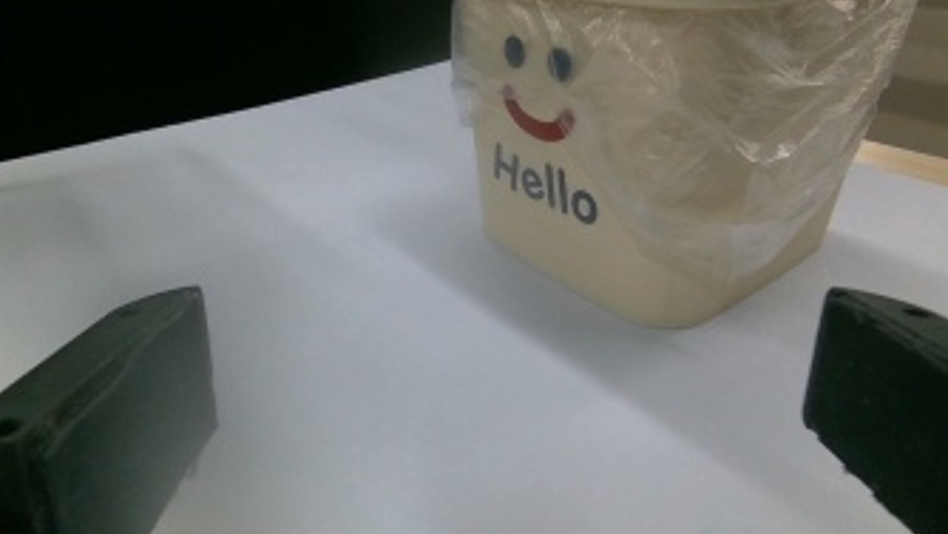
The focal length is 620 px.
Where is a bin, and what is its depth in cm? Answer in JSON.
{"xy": [674, 52], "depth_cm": 20.0}
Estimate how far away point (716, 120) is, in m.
0.204
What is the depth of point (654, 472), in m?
0.198
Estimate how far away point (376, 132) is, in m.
0.500
